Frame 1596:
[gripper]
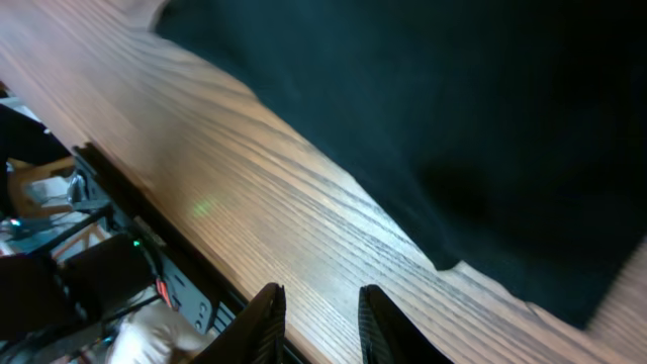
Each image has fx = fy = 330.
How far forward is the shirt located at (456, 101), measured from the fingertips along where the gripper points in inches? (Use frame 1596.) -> 2.7 in.
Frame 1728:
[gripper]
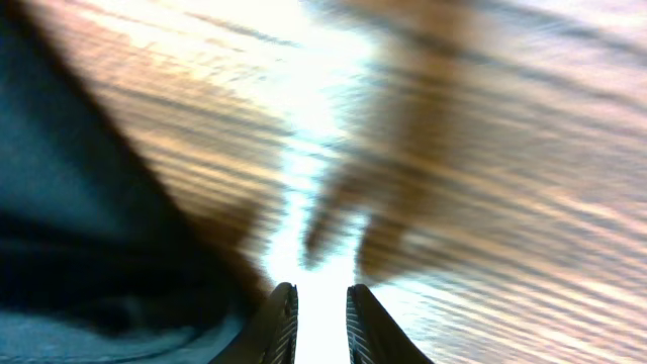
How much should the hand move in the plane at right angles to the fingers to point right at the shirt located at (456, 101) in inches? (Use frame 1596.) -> 2.3 in right, 1.7 in up.
